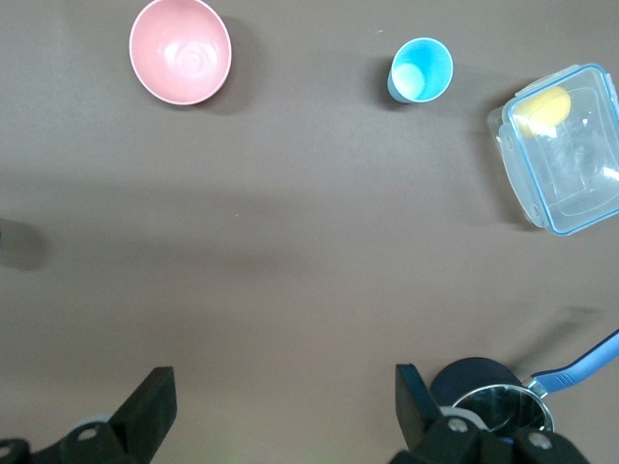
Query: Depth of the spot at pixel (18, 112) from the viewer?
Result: 54.6 centimetres.
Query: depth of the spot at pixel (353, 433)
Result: 66.0 centimetres.
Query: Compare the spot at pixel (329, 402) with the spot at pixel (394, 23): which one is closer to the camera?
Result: The spot at pixel (394, 23).
